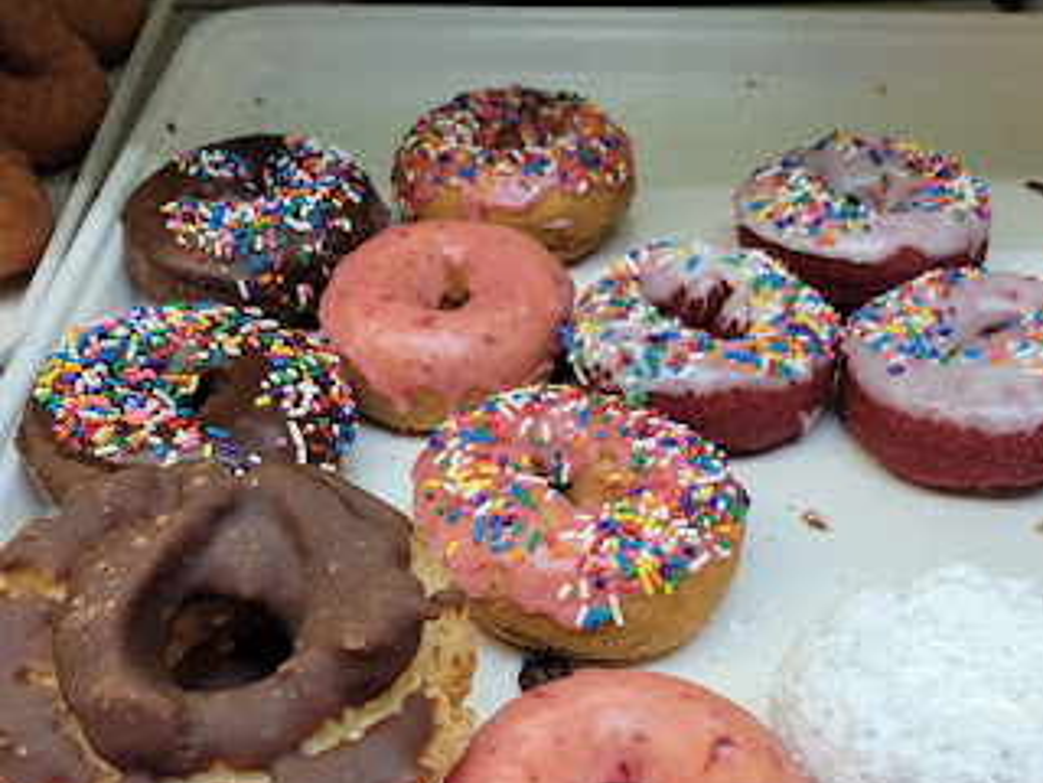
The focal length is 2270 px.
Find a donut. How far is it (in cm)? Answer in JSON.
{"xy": [979, 725], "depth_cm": 49.1}
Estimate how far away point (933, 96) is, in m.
0.746
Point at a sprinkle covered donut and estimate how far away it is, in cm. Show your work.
Position in the image: (581, 523)
Edges: (415, 471), (734, 569)
Size in pixels = sqrt((734 - 415)**2 + (569 - 471)**2) = 334 px
Physical size ~ 8.0 cm
Distance = focal length * physical size / size in pixels = 2270 * 8.0 / 334 = 54.4 cm
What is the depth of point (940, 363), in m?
0.596
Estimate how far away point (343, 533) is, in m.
0.480
